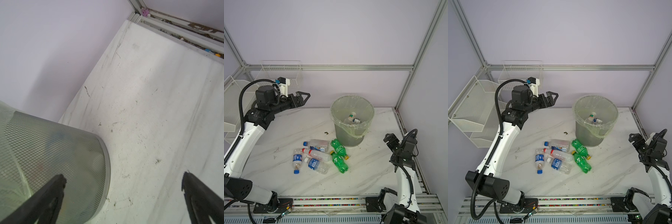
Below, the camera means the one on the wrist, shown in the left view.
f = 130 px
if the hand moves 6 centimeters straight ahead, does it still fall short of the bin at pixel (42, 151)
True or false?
true

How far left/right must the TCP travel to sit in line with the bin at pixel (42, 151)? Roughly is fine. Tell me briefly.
13 centimeters to the left, roughly.

